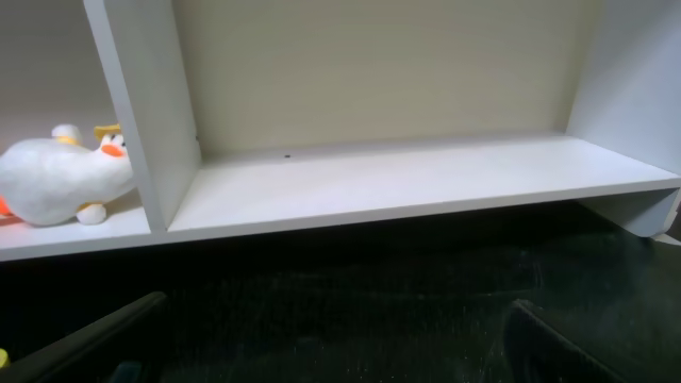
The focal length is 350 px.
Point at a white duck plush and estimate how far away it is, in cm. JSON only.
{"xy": [62, 179], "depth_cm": 28.5}
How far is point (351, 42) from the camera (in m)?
0.430
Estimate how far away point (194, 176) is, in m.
0.398
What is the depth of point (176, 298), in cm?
35.4
